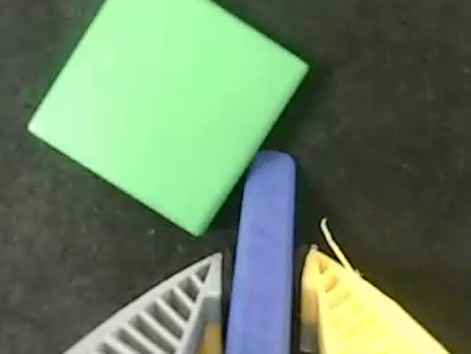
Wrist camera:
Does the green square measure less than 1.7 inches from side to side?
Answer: yes
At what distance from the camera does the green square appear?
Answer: 4.2 inches
